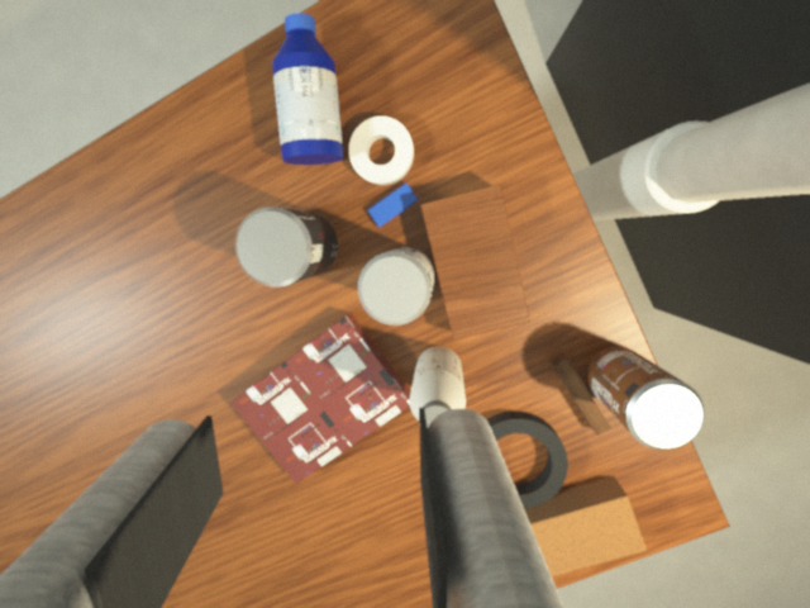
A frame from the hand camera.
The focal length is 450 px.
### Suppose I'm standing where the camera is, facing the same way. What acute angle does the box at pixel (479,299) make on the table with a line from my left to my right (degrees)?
About 76°

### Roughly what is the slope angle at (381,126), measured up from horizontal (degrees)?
About 0°

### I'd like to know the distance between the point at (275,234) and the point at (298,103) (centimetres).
About 14 centimetres

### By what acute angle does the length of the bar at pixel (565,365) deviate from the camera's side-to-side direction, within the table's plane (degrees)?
About 57°

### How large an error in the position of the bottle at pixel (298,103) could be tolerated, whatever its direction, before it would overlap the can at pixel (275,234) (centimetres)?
About 5 centimetres

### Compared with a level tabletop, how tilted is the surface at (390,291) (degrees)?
About 0°

